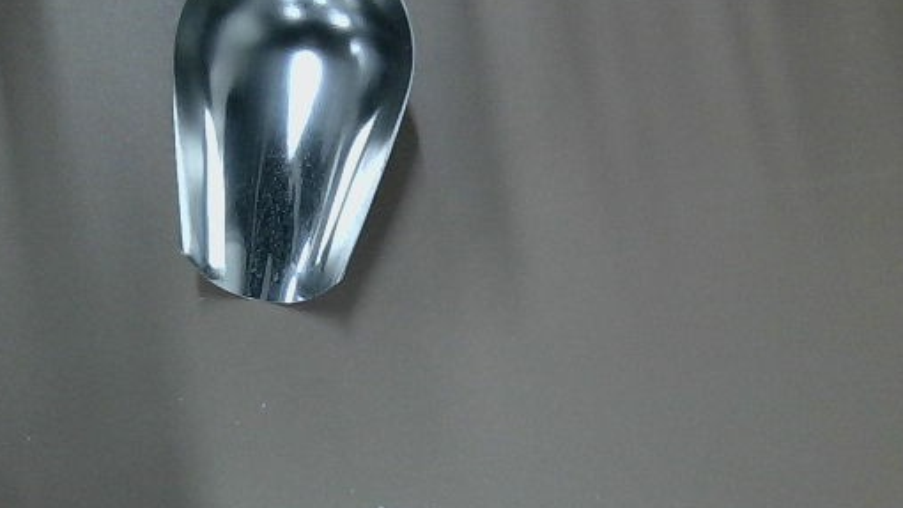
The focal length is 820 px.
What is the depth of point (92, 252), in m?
0.36
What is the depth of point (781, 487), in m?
0.37
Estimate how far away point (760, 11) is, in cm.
37.5
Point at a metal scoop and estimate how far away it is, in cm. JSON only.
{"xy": [294, 62], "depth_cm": 33.3}
